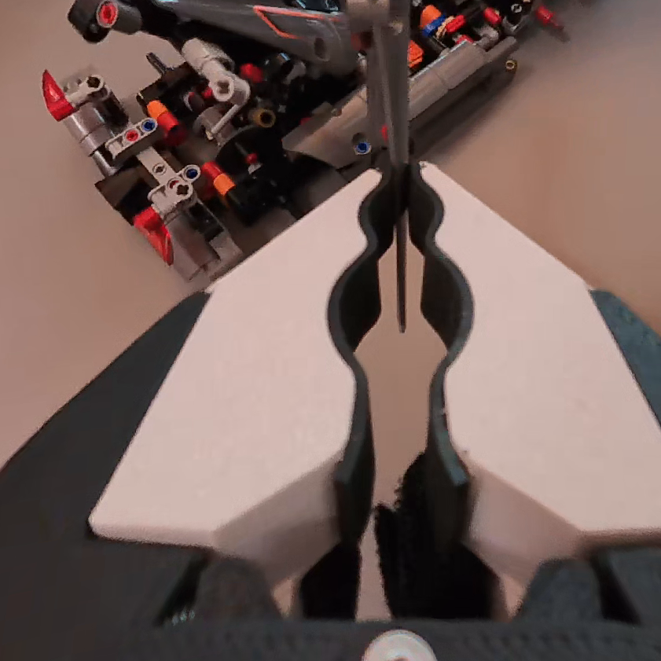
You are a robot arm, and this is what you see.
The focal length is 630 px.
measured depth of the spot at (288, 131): 9.8 in
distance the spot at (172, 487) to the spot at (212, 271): 8.2 in
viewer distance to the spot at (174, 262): 10.5 in
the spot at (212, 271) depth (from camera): 10.8 in
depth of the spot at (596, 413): 2.9 in
